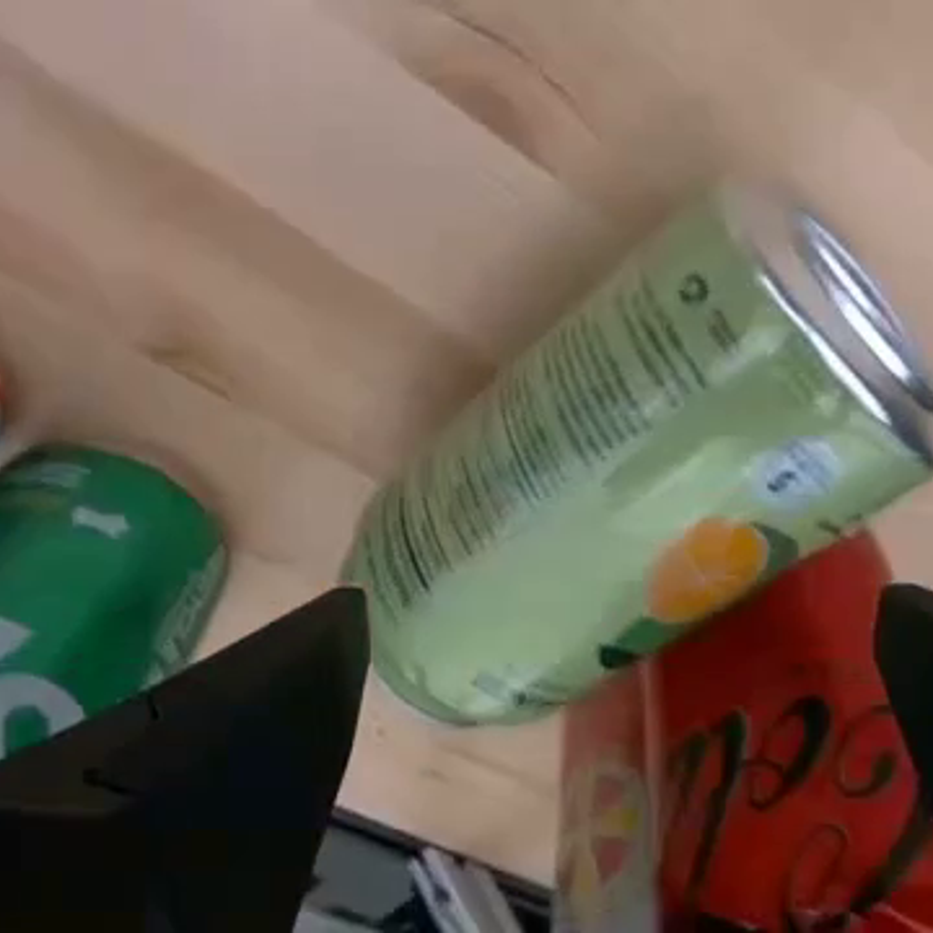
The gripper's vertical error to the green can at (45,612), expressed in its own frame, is 3.2 centimetres down.
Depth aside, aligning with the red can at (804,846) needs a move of 3.3 centimetres right and 5.6 centimetres down.
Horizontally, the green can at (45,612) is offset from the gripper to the left.
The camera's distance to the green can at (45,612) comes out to 17.2 centimetres.
